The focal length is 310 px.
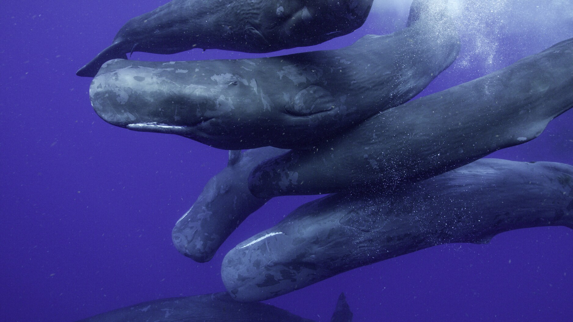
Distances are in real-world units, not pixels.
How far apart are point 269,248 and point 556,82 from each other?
3.65 m

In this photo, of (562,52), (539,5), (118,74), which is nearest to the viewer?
(118,74)

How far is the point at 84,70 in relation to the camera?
5246 millimetres

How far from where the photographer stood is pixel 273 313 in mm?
6598

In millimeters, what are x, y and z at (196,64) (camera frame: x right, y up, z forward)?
(-773, 835, 2711)

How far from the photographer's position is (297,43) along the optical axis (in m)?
2.90

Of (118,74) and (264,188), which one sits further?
(264,188)

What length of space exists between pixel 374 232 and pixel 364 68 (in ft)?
6.52

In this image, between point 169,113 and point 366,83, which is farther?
point 366,83

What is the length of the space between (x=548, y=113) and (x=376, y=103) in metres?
1.58

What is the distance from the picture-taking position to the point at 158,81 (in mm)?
2434

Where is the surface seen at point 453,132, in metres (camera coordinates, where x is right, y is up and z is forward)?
(1.65, 0.28, 3.11)

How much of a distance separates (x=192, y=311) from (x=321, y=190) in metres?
4.40

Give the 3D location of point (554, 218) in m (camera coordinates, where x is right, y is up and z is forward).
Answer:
(3.63, -0.78, 4.25)

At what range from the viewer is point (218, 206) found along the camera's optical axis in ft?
18.8

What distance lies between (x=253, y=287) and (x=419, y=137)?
2991 mm

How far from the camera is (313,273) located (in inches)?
166

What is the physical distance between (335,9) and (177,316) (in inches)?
246

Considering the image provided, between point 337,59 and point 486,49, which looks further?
point 486,49

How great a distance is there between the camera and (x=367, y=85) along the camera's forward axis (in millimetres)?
3293

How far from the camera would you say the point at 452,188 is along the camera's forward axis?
13.1 feet

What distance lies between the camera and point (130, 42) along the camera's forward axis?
16.4ft

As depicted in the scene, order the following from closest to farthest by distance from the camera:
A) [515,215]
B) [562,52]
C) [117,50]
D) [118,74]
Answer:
[118,74]
[562,52]
[515,215]
[117,50]
